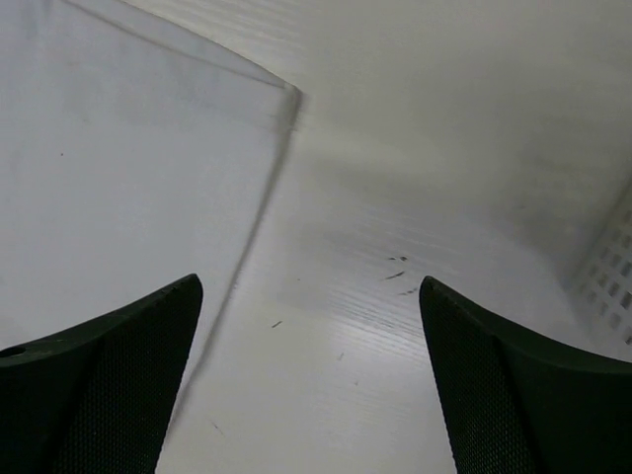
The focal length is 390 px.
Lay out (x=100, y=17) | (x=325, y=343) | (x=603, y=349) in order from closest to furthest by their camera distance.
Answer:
(x=603, y=349) < (x=100, y=17) < (x=325, y=343)

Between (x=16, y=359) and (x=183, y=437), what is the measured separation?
24.8 cm

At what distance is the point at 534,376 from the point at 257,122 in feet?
0.589

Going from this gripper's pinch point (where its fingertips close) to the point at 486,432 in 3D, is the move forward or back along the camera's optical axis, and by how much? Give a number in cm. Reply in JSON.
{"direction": "back", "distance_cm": 6.2}

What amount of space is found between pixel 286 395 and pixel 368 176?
158mm

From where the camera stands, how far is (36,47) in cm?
19.9

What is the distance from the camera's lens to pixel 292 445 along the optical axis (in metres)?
0.277

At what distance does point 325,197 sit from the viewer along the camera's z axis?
0.717 ft

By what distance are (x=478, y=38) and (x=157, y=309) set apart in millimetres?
190

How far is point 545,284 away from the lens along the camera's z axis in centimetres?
23.0

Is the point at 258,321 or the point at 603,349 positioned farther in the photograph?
the point at 258,321

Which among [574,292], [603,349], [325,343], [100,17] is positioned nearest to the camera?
[603,349]

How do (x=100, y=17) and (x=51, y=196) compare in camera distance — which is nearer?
(x=100, y=17)

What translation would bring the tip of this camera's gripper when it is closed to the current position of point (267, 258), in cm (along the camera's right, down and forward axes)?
(-2.9, -0.5, 8.3)

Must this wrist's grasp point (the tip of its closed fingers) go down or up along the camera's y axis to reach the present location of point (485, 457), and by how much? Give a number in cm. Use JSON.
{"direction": "down", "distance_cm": 3.2}

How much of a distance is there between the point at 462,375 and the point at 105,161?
0.697ft

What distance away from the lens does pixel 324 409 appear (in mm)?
265

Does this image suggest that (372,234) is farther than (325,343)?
No

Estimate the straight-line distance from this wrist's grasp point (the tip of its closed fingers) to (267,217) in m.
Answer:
0.085

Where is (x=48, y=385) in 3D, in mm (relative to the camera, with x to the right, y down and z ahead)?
(-49, 27, 68)

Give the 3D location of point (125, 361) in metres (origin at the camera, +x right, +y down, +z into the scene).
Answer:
(-0.048, 0.031, 0.093)

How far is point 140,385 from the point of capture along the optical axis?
101mm

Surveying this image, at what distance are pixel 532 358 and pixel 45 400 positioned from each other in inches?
3.47

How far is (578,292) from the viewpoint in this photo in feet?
0.679

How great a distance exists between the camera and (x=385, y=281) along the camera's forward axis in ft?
0.765

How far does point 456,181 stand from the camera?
213mm

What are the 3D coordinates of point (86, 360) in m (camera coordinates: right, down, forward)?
(-0.049, 0.026, 0.078)
